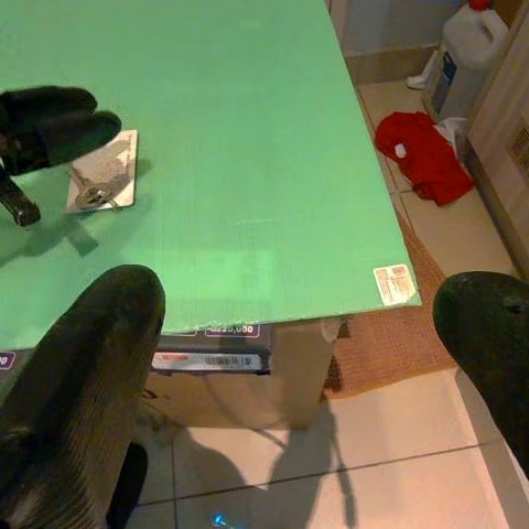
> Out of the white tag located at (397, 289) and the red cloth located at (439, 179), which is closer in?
the white tag
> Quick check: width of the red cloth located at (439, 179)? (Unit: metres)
approximately 0.118m
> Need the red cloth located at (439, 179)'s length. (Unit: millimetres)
approximately 254mm
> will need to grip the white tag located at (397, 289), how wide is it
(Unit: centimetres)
approximately 2.5cm
